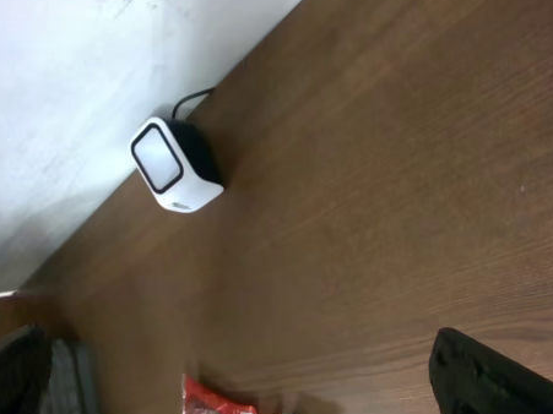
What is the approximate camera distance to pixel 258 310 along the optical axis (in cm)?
51.9

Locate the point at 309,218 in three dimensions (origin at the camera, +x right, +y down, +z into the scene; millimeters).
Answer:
(37, 13, 471)

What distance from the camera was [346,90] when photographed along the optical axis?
0.442 metres

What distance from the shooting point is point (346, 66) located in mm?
442

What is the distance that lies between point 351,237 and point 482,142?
0.504ft

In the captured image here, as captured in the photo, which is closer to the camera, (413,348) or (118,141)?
(413,348)

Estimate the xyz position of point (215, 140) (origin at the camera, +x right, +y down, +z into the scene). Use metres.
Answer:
(-0.090, -0.096, 0.568)

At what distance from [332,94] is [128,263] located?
48.5 centimetres

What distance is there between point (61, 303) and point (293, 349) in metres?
0.665

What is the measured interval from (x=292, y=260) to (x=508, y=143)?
0.823 feet

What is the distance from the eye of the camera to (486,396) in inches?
3.12

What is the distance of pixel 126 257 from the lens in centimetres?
71.3

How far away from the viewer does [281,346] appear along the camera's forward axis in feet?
1.631

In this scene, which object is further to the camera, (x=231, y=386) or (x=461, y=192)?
(x=231, y=386)

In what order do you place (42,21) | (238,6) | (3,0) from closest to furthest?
(3,0) → (42,21) → (238,6)

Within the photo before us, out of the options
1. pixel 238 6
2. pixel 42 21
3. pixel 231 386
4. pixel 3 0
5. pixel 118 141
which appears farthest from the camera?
pixel 118 141

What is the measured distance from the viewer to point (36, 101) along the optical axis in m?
0.454

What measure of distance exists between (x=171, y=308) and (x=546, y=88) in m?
0.551

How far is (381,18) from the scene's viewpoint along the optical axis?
417 mm

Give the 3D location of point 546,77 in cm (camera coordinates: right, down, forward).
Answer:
(21.5, -10.4, 33.6)

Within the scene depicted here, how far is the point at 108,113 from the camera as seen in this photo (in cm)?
53.0

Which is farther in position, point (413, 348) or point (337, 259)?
point (337, 259)

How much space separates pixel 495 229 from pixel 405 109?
138 millimetres
